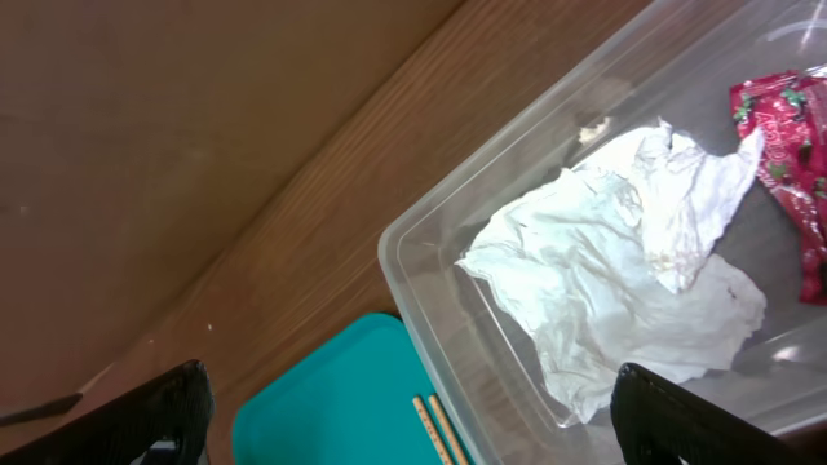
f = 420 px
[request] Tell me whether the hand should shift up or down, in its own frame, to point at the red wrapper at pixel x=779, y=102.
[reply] Up.
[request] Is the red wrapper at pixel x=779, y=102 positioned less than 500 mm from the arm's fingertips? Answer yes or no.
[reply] Yes.
